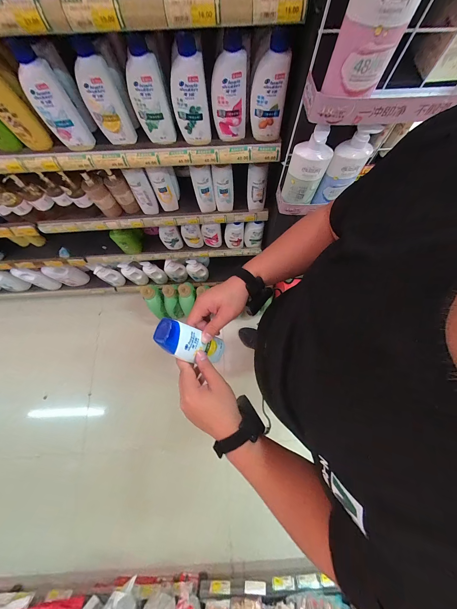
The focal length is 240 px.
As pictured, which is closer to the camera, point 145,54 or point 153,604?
point 145,54

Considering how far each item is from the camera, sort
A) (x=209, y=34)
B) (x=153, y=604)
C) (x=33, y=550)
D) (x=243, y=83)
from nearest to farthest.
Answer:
(x=209, y=34), (x=243, y=83), (x=153, y=604), (x=33, y=550)

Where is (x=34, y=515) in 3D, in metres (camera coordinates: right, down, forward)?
(-1.055, 1.137, 1.454)

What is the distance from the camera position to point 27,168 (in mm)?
623

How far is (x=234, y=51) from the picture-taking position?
417 mm

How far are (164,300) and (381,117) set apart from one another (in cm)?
116.1

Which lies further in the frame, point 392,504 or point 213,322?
point 213,322

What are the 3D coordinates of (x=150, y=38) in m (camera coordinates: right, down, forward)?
(-0.149, -0.515, 0.424)

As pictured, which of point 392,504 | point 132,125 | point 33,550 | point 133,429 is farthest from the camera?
point 133,429

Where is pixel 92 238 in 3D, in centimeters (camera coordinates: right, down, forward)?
(-64.3, -32.9, 114.5)

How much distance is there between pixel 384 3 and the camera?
273 mm

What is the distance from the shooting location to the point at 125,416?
6.181 feet

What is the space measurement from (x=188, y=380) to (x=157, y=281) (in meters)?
1.065

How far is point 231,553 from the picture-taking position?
122.5 cm

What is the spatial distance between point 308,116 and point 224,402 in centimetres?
54.7

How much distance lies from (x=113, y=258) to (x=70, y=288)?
0.450 meters

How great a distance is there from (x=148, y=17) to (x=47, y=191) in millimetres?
636

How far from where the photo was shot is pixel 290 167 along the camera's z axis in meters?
0.544

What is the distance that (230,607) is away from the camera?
1.024 metres

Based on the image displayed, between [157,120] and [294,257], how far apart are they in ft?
1.511

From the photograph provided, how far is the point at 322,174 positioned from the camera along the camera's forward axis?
551mm

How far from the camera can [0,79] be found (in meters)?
0.468

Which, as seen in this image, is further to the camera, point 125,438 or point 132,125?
point 125,438
